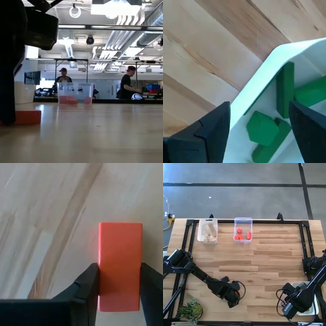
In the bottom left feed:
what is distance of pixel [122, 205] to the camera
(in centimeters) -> Close to 9.8 cm.
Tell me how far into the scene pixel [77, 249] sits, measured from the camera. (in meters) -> I'd say 0.104 m.
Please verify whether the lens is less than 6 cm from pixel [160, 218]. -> no
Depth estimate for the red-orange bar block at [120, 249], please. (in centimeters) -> 8.8 cm, roughly.
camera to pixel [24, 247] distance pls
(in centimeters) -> It's 10.8 cm away.
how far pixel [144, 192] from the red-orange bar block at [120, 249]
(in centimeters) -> Straight line: 4.4 cm.
